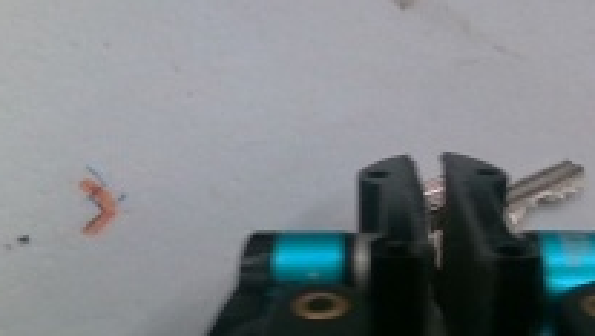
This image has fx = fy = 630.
Relative to the camera, the point at (x=421, y=119) sits at a depth of 14.4 centimetres.
The camera sees the point at (x=4, y=113) at a depth of 12.5 centimetres.
The point at (x=93, y=27) appears at a camera distance of 14.0 centimetres.
The z-distance from the camera to the point at (x=185, y=259) is 11.6 centimetres.
